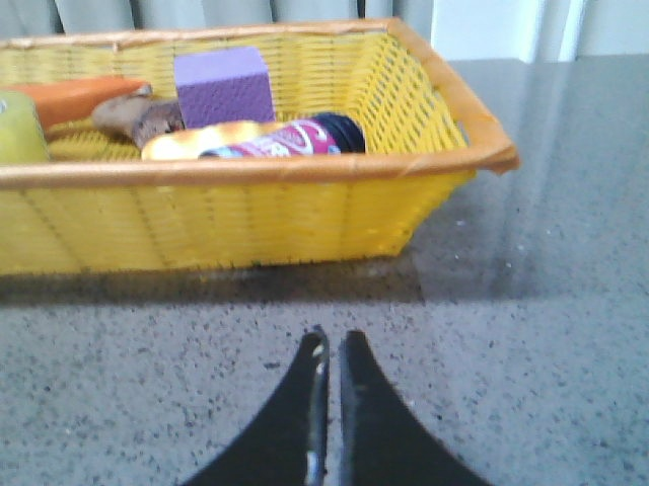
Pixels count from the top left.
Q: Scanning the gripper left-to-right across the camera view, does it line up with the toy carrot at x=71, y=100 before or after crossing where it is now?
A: Before.
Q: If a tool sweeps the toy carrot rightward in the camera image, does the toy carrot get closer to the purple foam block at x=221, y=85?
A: Yes.
